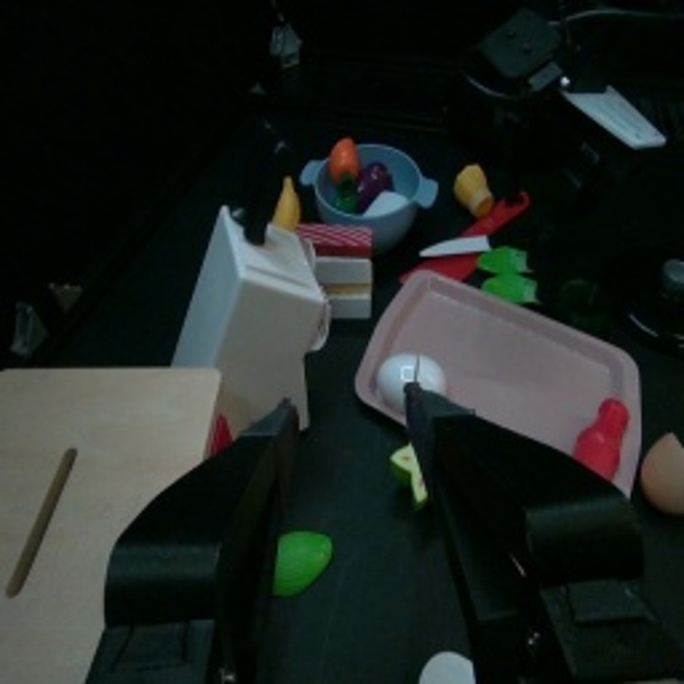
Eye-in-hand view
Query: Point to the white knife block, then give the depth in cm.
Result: x=268, y=311, 27 centimeters
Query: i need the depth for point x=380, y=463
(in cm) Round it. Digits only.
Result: 34
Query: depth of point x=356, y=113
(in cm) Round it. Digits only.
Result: 65
